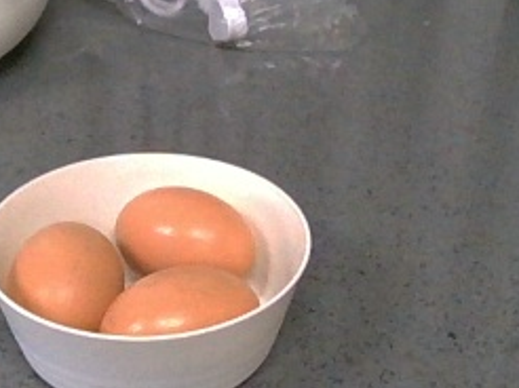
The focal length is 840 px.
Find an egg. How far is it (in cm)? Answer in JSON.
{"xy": [176, 300], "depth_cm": 27.5}
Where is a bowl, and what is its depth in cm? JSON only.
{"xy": [167, 374], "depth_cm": 26.9}
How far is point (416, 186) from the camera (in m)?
0.424
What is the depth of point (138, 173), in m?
0.348
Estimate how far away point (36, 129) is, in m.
0.485
